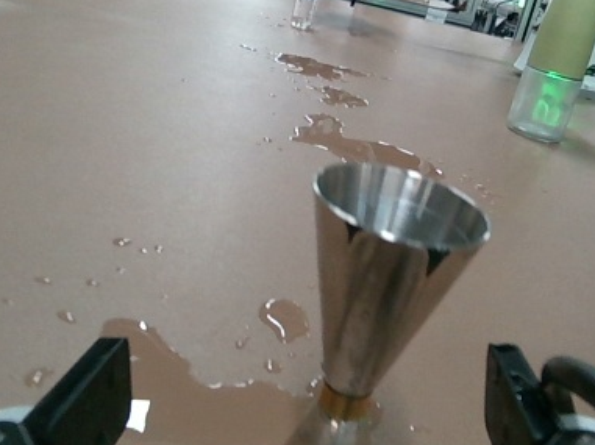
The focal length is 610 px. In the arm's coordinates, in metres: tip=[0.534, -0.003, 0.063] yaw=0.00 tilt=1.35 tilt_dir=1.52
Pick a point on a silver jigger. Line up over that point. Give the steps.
Silver jigger: pixel (375, 239)
Spot straight below the gripper: (308, 373)
Gap right in the picture ≈ 0.006 m
Gap up in the picture ≈ -0.013 m (measured parallel to the ground, though from here the point appears above the landing spot)
Picture right, in the arm's axes = (cos(yaw), sin(yaw)) = (cos(0.00), sin(0.00)) = (1.000, 0.000)
Picture up, in the arm's axes = (-sin(yaw), cos(yaw)) = (0.000, 1.000)
Move = gap right * picture right + gap up * picture up = 0.006 * (1.000, 0.000) + (-0.013) * (0.000, 1.000) = (0.006, -0.013) m
Target = tip + move = (0.534, -0.003) + (0.006, -0.013) = (0.540, -0.016) m
Distance to move = sqrt(0.006^2 + (-0.013)^2) = 0.014 m
Already lined up (within 0.02 m)? 0.014 < 0.02, so yes
